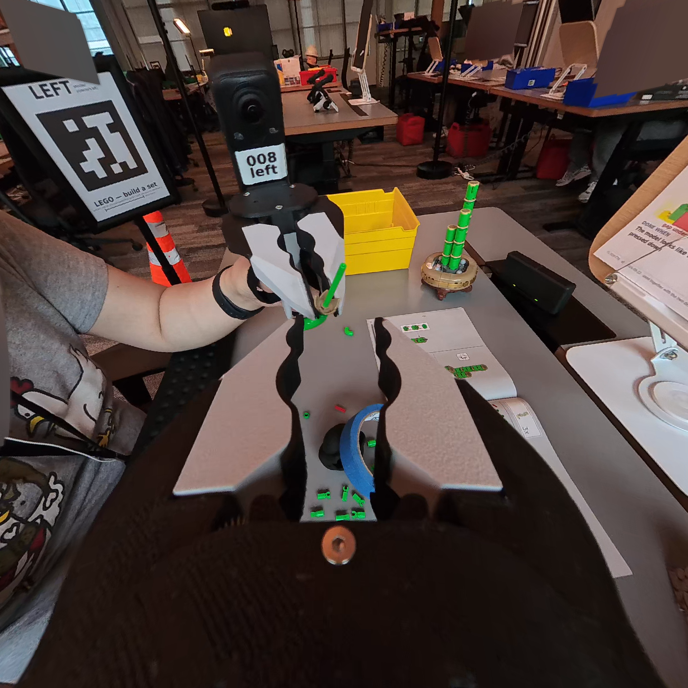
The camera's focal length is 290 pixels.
The camera sees the surface at (139, 84) at a depth of 2.43 metres.
Checking the surface at (617, 305) against the surface at (608, 210), the farther from the camera turns out to be the surface at (608, 210).
How much farther the surface at (596, 466) is than the surface at (529, 508) from the camera: 0.26 metres.
From the lens, the surface at (268, 41) is about 4.89 metres away.
